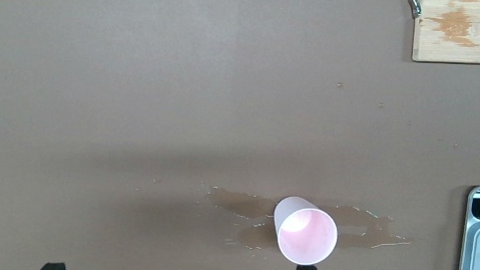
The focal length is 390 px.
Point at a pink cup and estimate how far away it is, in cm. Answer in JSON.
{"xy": [306, 230], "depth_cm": 56.0}
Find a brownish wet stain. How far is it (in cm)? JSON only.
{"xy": [455, 22], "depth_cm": 53.8}
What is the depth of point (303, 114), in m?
0.557
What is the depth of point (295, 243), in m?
0.535
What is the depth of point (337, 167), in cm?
56.9
